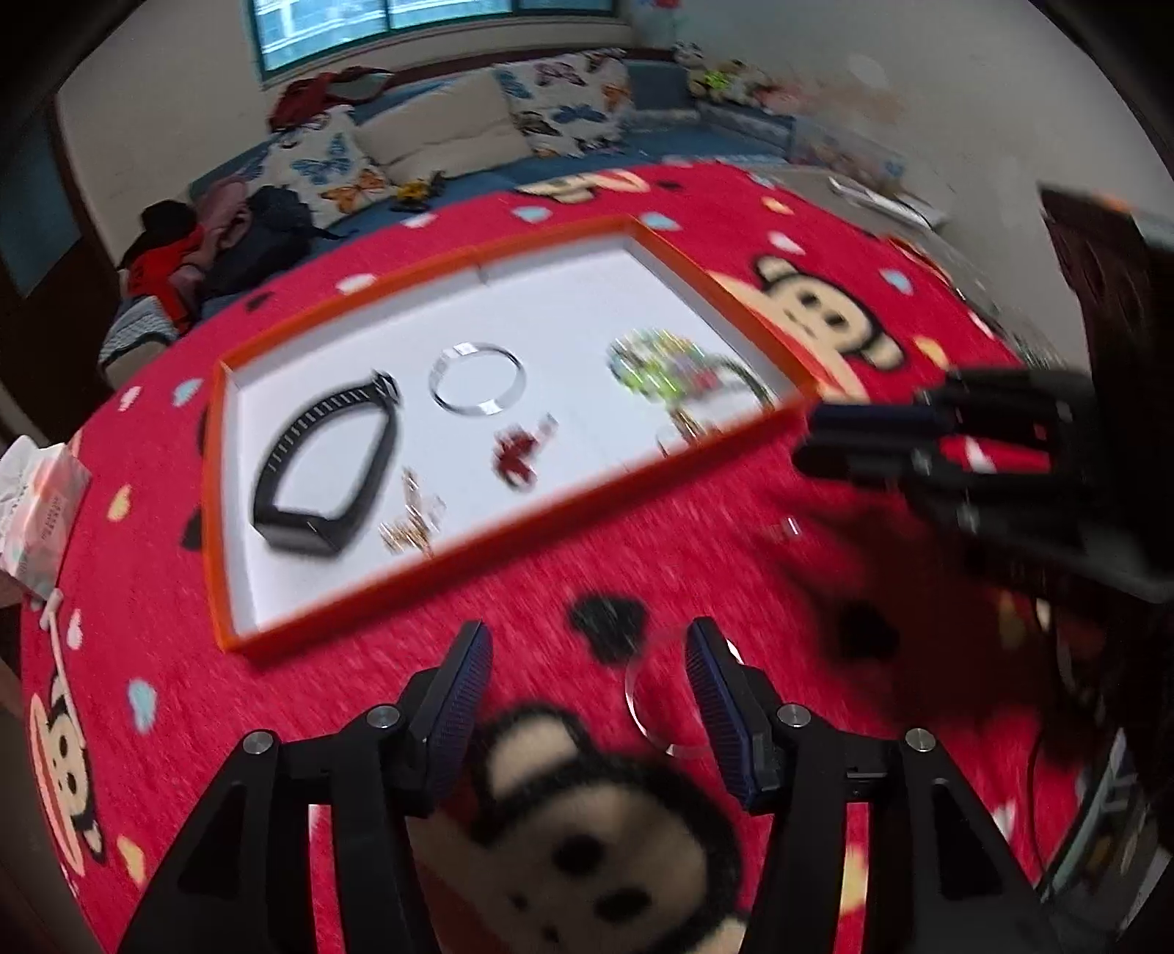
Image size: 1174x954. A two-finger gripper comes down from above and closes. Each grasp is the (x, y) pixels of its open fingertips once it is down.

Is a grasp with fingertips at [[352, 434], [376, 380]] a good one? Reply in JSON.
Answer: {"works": true}

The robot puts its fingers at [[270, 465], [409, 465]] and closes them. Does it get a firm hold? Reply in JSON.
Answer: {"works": true}

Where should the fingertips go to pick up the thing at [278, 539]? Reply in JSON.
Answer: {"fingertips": [[305, 598], [335, 489]]}

